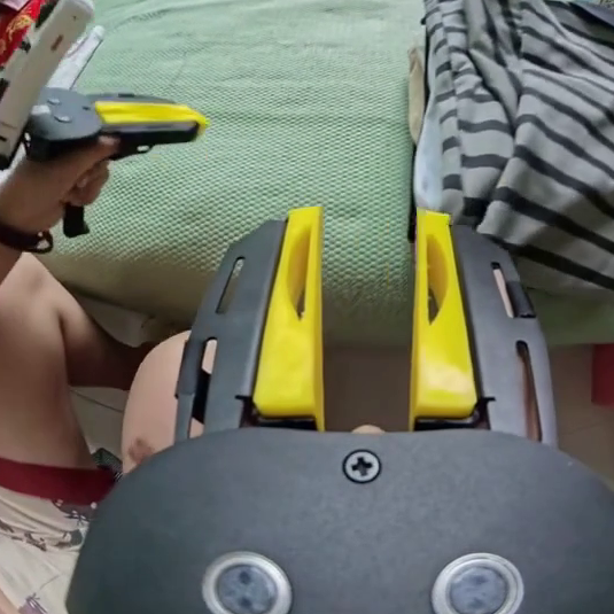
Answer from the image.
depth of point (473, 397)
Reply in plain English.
The depth is 6.3 centimetres.
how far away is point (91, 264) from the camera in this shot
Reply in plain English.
41.4 centimetres or so.
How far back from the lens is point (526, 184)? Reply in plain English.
Around 18.4 centimetres.
